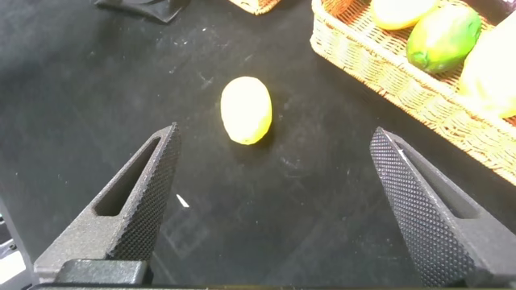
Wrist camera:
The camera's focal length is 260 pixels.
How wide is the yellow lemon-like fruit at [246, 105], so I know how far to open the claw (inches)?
2.3 in

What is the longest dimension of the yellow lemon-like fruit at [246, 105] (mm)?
84 mm

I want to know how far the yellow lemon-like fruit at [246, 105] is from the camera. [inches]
11.9 in

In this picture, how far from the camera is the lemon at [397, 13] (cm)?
31.7 cm

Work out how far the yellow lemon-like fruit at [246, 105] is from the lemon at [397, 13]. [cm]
21.8 cm

